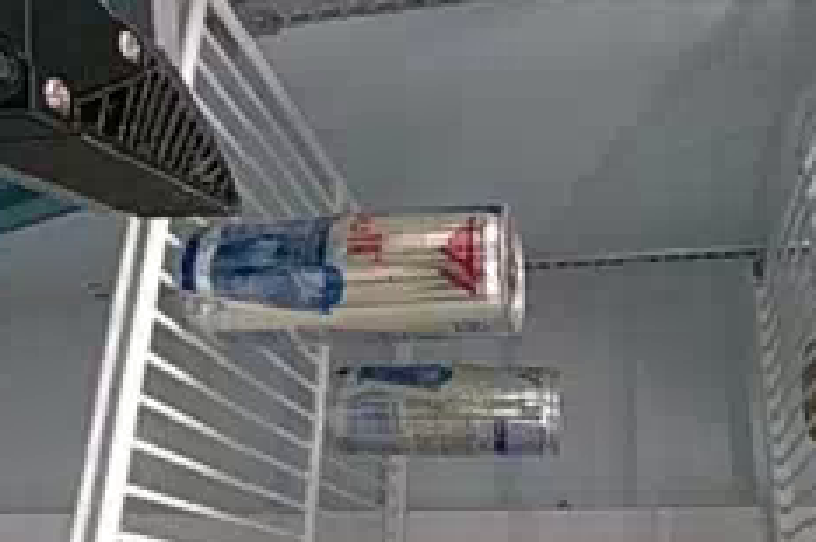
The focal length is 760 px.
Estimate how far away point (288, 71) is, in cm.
39.3
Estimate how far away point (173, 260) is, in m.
0.307
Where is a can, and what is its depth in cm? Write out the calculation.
Location: (411, 410)
Opposite edges: (330, 409), (558, 409)
Span in pixels = 558 − 330 = 228 px
Real span ≈ 12.9 cm
Distance = focal length × real span / span in pixels = 760 × 12.9 / 228 = 43.0 cm
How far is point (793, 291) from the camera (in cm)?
48.0
